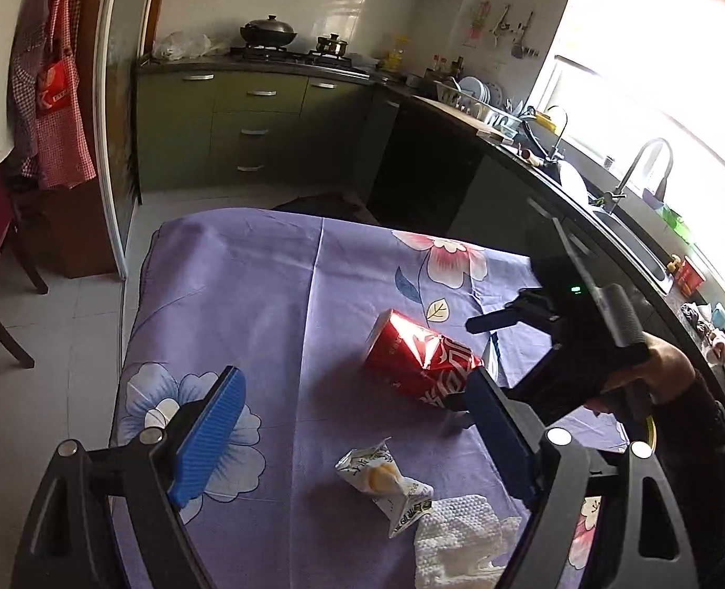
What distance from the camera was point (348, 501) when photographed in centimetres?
21.9

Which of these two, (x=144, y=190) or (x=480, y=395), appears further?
(x=144, y=190)

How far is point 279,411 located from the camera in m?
0.259

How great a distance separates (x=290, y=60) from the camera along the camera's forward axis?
1329mm

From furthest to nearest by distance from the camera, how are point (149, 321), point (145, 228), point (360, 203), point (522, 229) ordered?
point (360, 203) → point (145, 228) → point (522, 229) → point (149, 321)

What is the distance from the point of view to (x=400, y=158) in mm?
1470

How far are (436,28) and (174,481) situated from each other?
238.4cm

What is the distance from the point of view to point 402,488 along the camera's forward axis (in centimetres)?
19.9

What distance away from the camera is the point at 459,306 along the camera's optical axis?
16.78 inches

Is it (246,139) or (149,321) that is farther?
(246,139)

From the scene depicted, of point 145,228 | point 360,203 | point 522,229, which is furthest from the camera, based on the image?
point 360,203

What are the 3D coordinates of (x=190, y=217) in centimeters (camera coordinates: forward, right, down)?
(36.3, -22.0, -9.8)

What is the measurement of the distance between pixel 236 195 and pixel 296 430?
5.497ft

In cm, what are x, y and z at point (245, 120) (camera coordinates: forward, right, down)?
(138.0, -58.5, -87.5)

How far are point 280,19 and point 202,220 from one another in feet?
6.127

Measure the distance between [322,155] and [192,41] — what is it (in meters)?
1.034

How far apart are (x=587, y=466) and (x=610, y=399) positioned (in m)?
0.235

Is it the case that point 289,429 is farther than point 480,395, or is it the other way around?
point 289,429

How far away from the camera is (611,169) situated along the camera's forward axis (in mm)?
1061

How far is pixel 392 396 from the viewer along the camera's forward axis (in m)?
0.302

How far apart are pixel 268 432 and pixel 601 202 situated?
1364mm

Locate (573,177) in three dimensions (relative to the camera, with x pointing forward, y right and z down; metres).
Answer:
(0.973, 0.804, -0.436)

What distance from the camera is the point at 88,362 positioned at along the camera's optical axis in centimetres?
80.5
